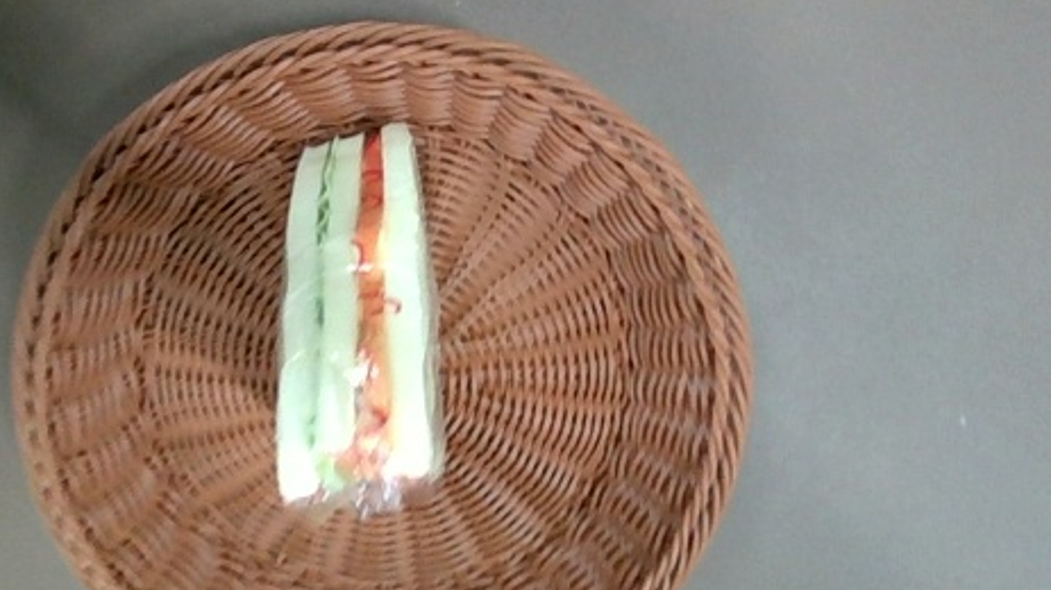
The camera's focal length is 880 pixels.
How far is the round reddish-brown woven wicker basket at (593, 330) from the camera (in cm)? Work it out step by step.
Real span ≈ 28.8 cm
Edges: (74, 563), (688, 183)
Span in the image = sqrt((688 - 74)^2 + (563 - 183)^2) = 722 px
Distance from the camera = focal length * real span / span in the image = 880 * 28.8 / 722 = 35.1 cm
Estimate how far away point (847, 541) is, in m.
0.419
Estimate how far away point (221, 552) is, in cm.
39.9
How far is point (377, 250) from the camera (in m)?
0.308
